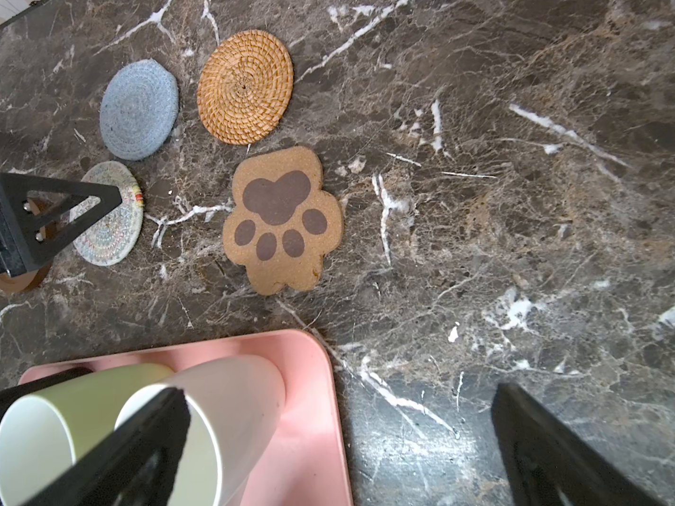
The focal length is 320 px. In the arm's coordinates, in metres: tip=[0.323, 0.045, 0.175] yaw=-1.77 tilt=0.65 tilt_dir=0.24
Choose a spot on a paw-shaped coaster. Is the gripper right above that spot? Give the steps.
Paw-shaped coaster: pixel (285, 224)
Where the gripper would land: (405, 316)
Offset right in the picture ≈ -0.103 m
Offset up in the picture ≈ 0.069 m
Picture right, in the arm's axes = (cos(yaw), sin(yaw)) = (cos(-1.77), sin(-1.77)) = (-0.198, -0.980)
Picture up, in the arm's axes = (-sin(yaw), cos(yaw)) = (0.980, -0.198)
Move = offset right * picture right + offset up * picture up = -0.103 * (-0.198, -0.980) + 0.069 * (0.980, -0.198) = (0.088, 0.087) m
Goal = tip + move = (0.323, 0.045) + (0.088, 0.087) = (0.411, 0.132) m
Distance to move = sqrt(0.088^2 + 0.087^2) = 0.124 m
Lined up (within 0.02 m)? 0.124 >= 0.02, so no
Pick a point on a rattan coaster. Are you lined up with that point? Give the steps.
Rattan coaster: pixel (247, 72)
Where the gripper would land: (405, 316)
Offset right in the picture ≈ -0.146 m
Offset up in the picture ≈ 0.209 m
Picture right, in the arm's axes = (cos(yaw), sin(yaw)) = (cos(-1.77), sin(-1.77)) = (-0.198, -0.980)
Picture up, in the arm's axes = (-sin(yaw), cos(yaw)) = (0.980, -0.198)
Move = offset right * picture right + offset up * picture up = -0.146 * (-0.198, -0.980) + 0.209 * (0.980, -0.198) = (0.234, 0.102) m
Goal = tip + move = (0.323, 0.045) + (0.234, 0.102) = (0.557, 0.147) m
Distance to move = sqrt(0.234^2 + 0.102^2) = 0.255 m
Lined up (within 0.02 m)? 0.255 >= 0.02, so no
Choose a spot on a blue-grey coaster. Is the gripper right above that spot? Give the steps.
Blue-grey coaster: pixel (140, 103)
Where the gripper would land: (405, 316)
Offset right in the picture ≈ -0.281 m
Offset up in the picture ≈ 0.197 m
Picture right, in the arm's axes = (cos(yaw), sin(yaw)) = (cos(-1.77), sin(-1.77)) = (-0.198, -0.980)
Picture up, in the arm's axes = (-sin(yaw), cos(yaw)) = (0.980, -0.198)
Move = offset right * picture right + offset up * picture up = -0.281 * (-0.198, -0.980) + 0.197 * (0.980, -0.198) = (0.249, 0.236) m
Goal = tip + move = (0.323, 0.045) + (0.249, 0.236) = (0.572, 0.281) m
Distance to move = sqrt(0.249^2 + 0.236^2) = 0.343 m
Lined up (within 0.02 m)? 0.343 >= 0.02, so no
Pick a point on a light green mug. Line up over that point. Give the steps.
Light green mug: pixel (26, 459)
Where the gripper would land: (405, 316)
Offset right in the picture ≈ -0.269 m
Offset up in the picture ≈ -0.099 m
Picture right, in the arm's axes = (cos(yaw), sin(yaw)) = (cos(-1.77), sin(-1.77)) = (-0.198, -0.980)
Picture up, in the arm's axes = (-sin(yaw), cos(yaw)) = (0.980, -0.198)
Move = offset right * picture right + offset up * picture up = -0.269 * (-0.198, -0.980) + (-0.099) * (0.980, -0.198) = (-0.044, 0.283) m
Goal = tip + move = (0.323, 0.045) + (-0.044, 0.283) = (0.279, 0.328) m
Distance to move = sqrt((-0.044)^2 + 0.283^2) = 0.286 m
Already lined up (within 0.02 m)? 0.286 >= 0.02, so no
